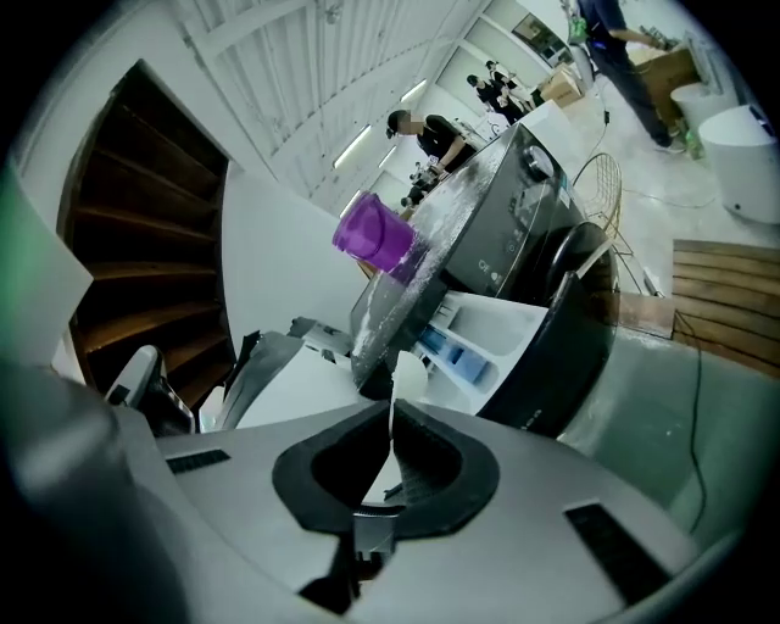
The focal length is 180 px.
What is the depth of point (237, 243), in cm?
127.0
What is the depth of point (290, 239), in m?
1.466
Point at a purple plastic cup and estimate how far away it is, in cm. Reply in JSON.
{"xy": [373, 232], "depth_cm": 40.1}
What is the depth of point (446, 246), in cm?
24.0
